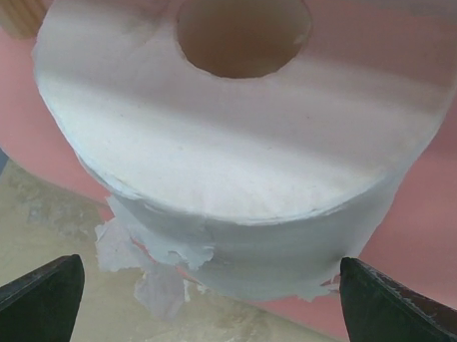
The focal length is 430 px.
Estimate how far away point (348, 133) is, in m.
0.099
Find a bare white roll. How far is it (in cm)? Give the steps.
Pixel: (247, 95)
Endpoints: (41, 93), (404, 173)
Apparent span = √((404 - 41)² + (173 - 93)²) = 372 px
Real span ≈ 9.3 cm
Depth = focal length · real span / apparent span = 430 · 9.3 / 372 = 10.8 cm
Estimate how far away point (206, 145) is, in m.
0.102
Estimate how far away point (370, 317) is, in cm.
11.6
